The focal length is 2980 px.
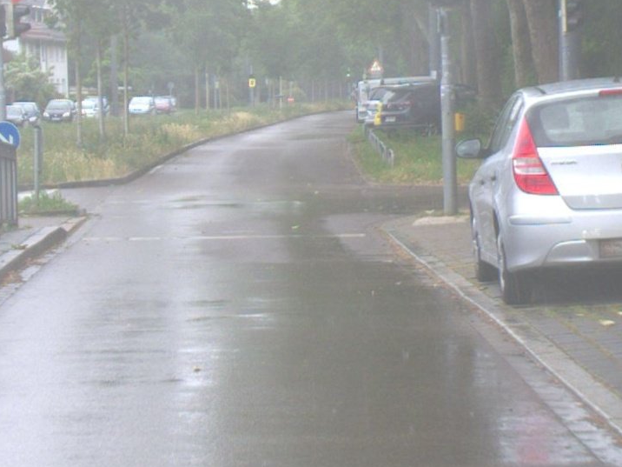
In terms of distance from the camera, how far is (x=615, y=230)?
1935 cm

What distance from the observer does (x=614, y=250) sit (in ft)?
63.5

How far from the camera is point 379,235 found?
104 ft

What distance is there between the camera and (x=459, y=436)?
115 feet

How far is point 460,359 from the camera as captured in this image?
115 ft

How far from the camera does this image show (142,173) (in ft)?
170

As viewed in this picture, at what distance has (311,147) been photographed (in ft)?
115

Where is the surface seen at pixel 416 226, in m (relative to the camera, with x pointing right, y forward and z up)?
(1.18, 33.40, 0.08)

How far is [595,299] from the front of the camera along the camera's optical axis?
19.6 meters

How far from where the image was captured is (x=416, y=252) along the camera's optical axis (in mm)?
29043

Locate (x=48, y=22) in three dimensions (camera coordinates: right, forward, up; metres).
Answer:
(-4.38, 49.48, 3.50)
